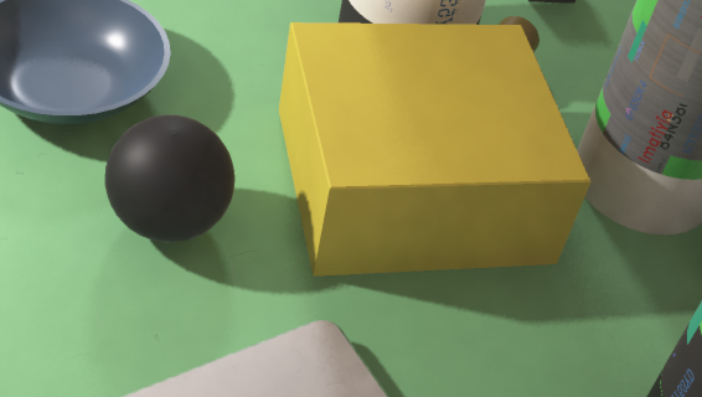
[INFO] the ball @ 169,179 observed depth: 48.3cm
[INFO] farther from camera (the box @ 426,148 vs the bowl @ 63,53): the bowl
[INFO] pixel 330,35 depth from viewpoint: 55.1cm
[INFO] dist pixel 454,71 to the box @ 426,148: 5.9cm
[INFO] farther target (pixel 143,232, pixel 261,87): pixel 261,87
[INFO] pixel 401,96 distance to camera: 52.8cm
